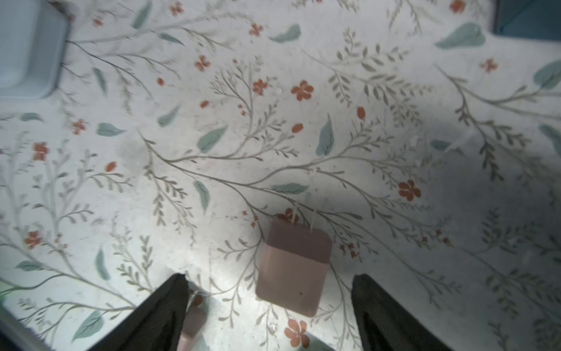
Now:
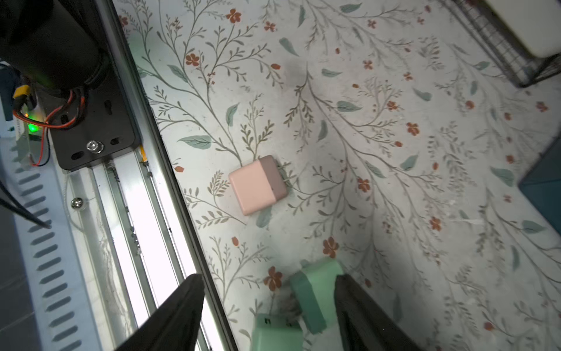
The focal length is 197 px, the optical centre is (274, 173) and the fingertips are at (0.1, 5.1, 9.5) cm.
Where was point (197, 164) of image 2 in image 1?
out of view
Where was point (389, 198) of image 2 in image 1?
[329, 209]
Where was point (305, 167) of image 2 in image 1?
[210, 257]
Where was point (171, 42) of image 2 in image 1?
[5, 239]
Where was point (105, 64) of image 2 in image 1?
out of view
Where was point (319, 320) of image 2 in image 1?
out of view
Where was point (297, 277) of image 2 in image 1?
out of view
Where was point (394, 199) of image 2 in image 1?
[336, 203]
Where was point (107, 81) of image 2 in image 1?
out of view
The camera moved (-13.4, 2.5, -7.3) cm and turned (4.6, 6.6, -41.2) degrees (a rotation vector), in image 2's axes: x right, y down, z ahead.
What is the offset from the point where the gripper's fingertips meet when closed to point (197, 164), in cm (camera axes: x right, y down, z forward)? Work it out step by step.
Same point in image 1: out of view, so can't triangulate
Depth ~ 20.5 cm
Right of the camera = (x - centre x) * depth / focal length = (197 - 274) * 20.5 / 197 = -8.0 cm
Down from the camera = (y - centre y) * depth / focal length = (164 - 173) * 20.5 / 197 = -0.9 cm
From the fingertips = (right, down, depth) - fingertips = (-8.0, -0.9, 20.5) - (0.1, 5.1, 9.5) = (-8.1, -6.0, 11.0) cm
Between the fingers? no
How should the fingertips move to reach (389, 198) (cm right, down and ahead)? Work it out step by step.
Same point in image 1: (329, 209)
Lens distortion: small
Corrected for the turn = (329, 209) rotated by (-4.6, -6.6, 41.2) degrees = (265, 244)
Shift in x = 265 - 389 = -124 px
Pixels from centre = 265 - 274 = -9 px
Depth = (focal length * move right - pixels from centre * move ahead) / shift = (197 * (-13.4) - (-9) * (-7.3)) / (-124) = (-2639.8 - 65.7) / (-124) = -2705.5 / (-124) = 21.8 cm
Right of the camera ~ 12.8 cm
Down from the camera ~ 2.6 cm
From the fingertips = (right, down, depth) - fingertips = (12.8, 2.6, 21.8) - (0.1, 5.1, 9.5) = (12.7, -2.5, 12.3) cm
Between the fingers? no
